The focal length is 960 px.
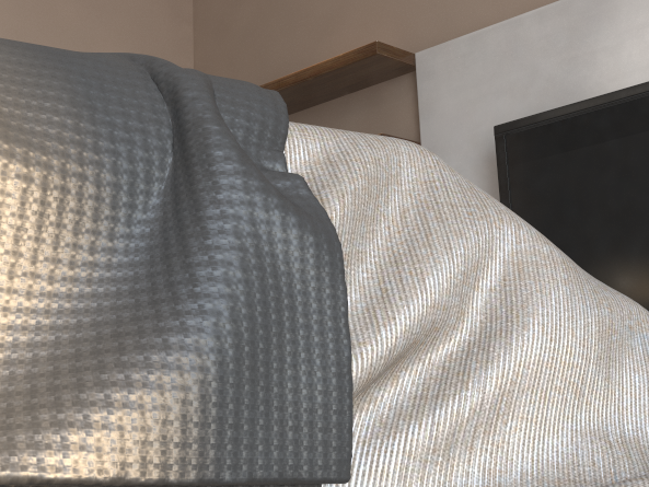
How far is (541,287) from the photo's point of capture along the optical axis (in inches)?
23.8

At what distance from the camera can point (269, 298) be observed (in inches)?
19.1

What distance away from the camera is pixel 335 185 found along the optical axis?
0.58 m

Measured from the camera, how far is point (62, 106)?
1.64 feet

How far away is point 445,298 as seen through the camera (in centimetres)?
57

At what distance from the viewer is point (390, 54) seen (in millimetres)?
3286

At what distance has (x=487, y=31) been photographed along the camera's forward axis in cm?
314

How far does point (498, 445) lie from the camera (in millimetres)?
558

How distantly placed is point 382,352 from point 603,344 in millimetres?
163

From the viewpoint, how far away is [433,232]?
0.60 metres

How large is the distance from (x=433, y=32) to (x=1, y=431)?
10.2 ft

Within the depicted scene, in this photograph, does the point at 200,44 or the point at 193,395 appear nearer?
the point at 193,395

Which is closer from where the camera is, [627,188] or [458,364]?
[458,364]

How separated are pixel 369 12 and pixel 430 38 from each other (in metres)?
0.35

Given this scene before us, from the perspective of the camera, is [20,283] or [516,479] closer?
[20,283]

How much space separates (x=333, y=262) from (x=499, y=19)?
2.81 m

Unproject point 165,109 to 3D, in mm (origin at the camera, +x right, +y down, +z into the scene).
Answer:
(-84, -73, 541)

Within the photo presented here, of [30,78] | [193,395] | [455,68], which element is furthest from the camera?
[455,68]

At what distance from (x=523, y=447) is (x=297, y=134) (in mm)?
238

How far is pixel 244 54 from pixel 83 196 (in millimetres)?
3761

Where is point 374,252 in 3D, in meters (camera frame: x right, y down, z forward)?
(0.03, 0.01, 0.59)

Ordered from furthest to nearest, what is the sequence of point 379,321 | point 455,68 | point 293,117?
point 293,117, point 455,68, point 379,321

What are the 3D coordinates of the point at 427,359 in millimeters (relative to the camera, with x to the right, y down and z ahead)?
(61, 69, 576)
